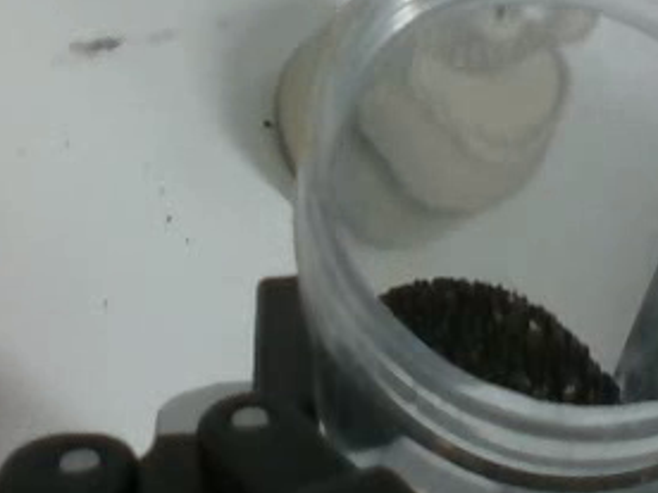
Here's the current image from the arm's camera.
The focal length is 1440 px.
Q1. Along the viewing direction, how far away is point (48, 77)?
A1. Approximately 18.7 in.

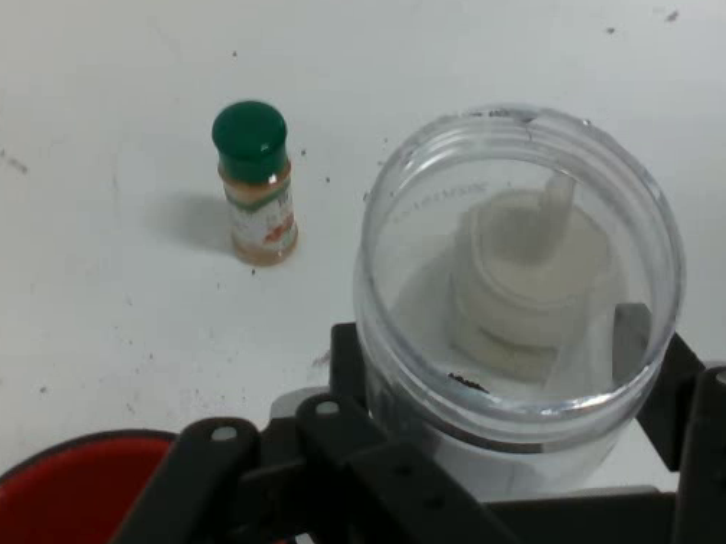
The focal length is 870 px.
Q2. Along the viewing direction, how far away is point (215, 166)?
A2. Approximately 21.0 in.

